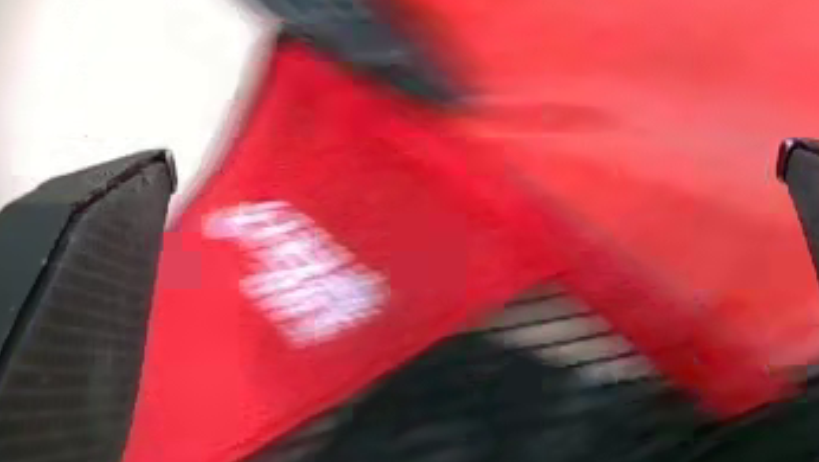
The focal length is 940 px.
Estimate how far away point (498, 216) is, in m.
0.189
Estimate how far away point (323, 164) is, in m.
0.200
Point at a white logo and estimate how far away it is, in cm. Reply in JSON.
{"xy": [308, 283], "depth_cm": 19.1}
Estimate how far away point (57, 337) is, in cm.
7.1
